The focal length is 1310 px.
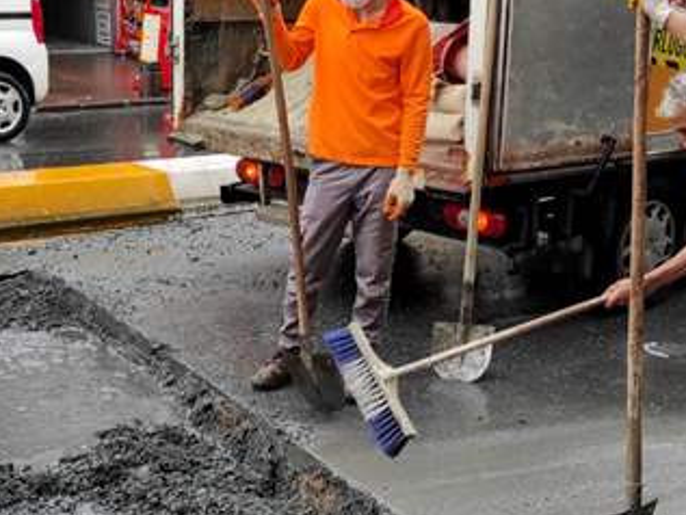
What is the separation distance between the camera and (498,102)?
6096 mm

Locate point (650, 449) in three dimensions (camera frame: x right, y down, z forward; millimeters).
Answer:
(1216, 761, 5225)

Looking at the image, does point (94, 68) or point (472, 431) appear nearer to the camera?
point (472, 431)

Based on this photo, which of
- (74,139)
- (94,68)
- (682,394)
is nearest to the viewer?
(682,394)

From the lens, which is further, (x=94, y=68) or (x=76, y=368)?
(x=94, y=68)

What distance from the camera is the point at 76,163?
11273mm

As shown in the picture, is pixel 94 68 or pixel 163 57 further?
pixel 94 68

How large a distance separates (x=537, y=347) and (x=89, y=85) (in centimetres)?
1119

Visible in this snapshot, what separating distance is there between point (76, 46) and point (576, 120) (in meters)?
15.6

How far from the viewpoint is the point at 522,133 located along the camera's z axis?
20.4 feet

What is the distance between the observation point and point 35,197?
869 cm

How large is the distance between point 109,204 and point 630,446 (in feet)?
18.7

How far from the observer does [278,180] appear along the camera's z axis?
23.6ft

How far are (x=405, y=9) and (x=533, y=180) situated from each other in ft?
4.43

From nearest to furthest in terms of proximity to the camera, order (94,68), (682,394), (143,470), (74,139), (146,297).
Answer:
1. (143,470)
2. (682,394)
3. (146,297)
4. (74,139)
5. (94,68)

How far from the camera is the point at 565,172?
6500mm

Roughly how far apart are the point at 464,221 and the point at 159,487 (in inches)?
96.2

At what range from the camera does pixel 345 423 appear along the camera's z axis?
5326 mm

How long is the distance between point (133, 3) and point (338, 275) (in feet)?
39.3

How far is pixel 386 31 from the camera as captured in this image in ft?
17.8

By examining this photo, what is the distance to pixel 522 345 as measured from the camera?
6637 millimetres

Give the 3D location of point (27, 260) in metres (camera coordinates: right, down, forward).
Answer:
(-1.89, 0.02, 7.72)

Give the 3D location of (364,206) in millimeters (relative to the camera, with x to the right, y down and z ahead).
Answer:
(91, -217, 5616)
